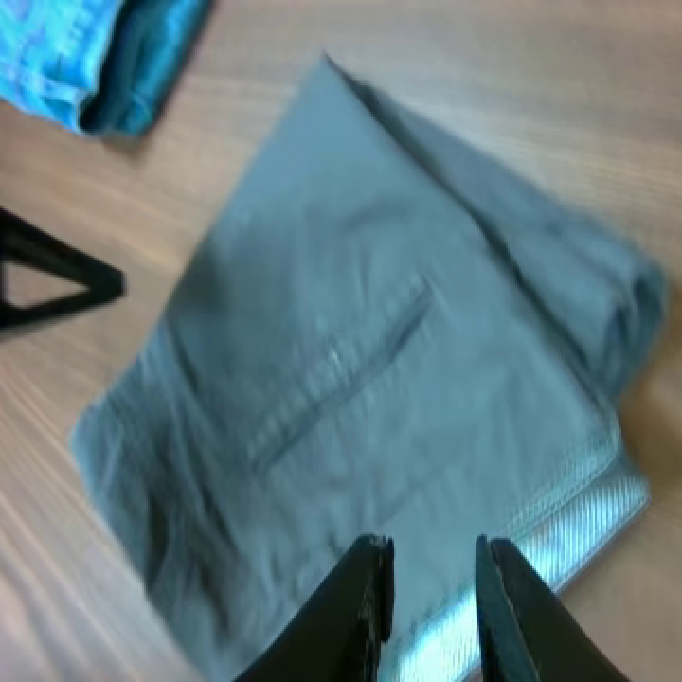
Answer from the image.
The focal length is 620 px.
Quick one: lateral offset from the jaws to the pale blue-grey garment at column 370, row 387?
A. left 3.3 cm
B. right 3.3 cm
A
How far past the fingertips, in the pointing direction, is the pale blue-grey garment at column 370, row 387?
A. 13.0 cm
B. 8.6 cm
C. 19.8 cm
C
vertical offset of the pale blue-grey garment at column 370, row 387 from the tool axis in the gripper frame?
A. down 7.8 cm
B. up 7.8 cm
A
